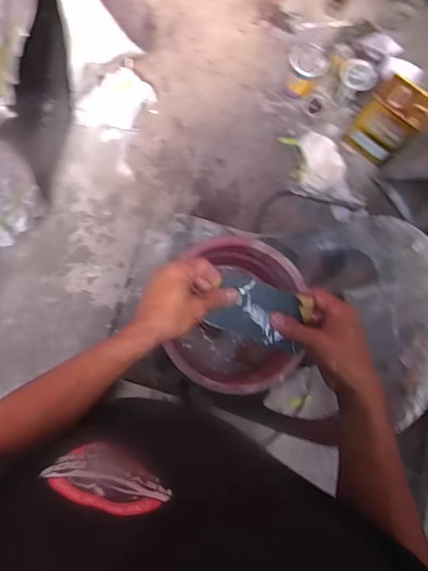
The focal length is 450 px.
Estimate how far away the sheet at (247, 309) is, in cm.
52.5
